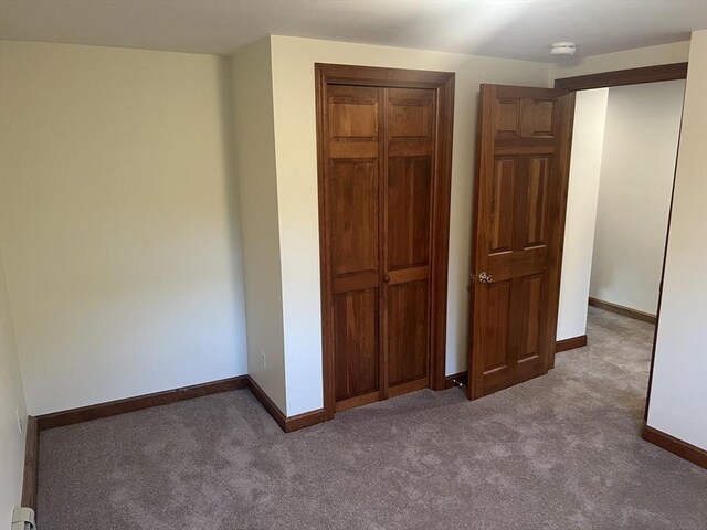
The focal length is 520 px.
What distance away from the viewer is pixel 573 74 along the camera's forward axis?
3.59m

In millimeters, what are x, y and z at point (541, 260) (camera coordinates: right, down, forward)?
(1363, -36, 3730)

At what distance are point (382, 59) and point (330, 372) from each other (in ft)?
6.36

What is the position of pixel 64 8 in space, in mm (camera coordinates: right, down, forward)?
(-1213, -1079, 2164)

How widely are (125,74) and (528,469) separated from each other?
326 centimetres

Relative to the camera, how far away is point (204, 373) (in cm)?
371

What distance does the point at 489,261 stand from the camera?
11.3 feet

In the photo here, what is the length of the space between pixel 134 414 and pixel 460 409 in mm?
2185

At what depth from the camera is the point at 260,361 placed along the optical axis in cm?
356

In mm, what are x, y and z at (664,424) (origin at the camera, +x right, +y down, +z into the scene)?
(1797, 923, 2979)

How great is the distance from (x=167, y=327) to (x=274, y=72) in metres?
1.86

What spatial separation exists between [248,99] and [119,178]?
3.08ft

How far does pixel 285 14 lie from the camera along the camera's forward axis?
90.5 inches

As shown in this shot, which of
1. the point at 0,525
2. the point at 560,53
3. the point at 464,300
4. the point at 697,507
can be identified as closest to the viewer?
the point at 0,525

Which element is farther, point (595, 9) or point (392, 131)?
point (392, 131)

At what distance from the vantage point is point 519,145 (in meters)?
3.41

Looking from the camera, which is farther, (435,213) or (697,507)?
(435,213)

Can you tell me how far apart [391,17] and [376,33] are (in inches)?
14.5

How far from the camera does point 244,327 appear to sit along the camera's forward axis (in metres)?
3.78

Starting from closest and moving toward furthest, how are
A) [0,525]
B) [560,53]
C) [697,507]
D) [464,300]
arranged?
[0,525], [697,507], [560,53], [464,300]

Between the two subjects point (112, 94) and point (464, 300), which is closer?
point (112, 94)

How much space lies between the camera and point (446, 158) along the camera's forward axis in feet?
11.1

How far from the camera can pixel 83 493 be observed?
2662mm
